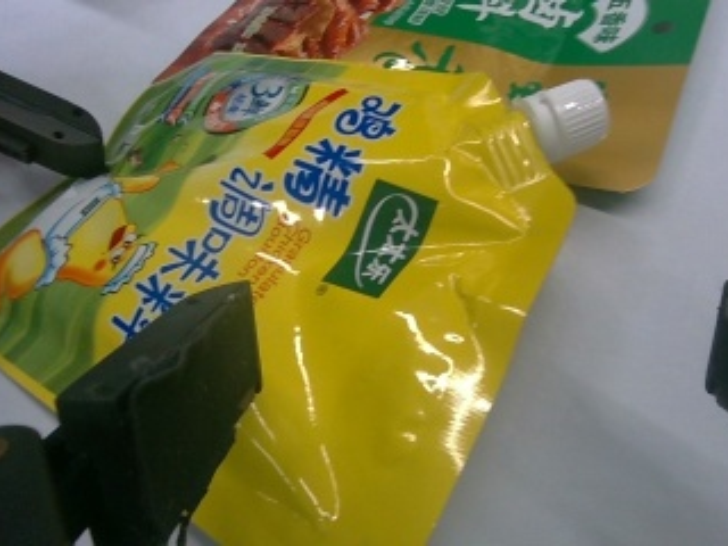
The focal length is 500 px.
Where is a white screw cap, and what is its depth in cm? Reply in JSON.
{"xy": [567, 110], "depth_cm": 14.6}
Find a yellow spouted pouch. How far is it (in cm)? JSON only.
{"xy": [346, 185], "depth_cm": 14.2}
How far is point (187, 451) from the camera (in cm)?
6.8
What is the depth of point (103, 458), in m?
0.058
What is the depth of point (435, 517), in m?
0.110
